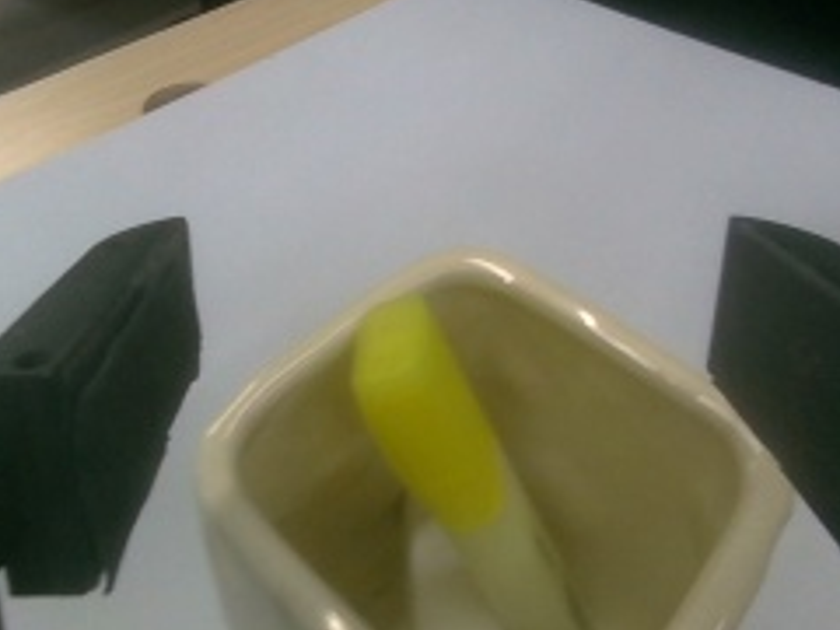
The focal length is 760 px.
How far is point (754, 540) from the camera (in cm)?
11.5
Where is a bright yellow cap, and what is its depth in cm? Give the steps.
Location: (414, 397)
Edge pixels: (369, 311), (479, 522)
Apparent span = √((479 − 369)² + (522 − 311)²) = 238 px
Real span ≈ 4.4 cm
Distance from the camera = focal length × real span ÷ apparent span = 760 × 4.4 ÷ 238 = 14.1 cm
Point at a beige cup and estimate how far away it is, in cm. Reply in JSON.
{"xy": [652, 481], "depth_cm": 15.5}
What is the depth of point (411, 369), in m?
0.129
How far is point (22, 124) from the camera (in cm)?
41.6
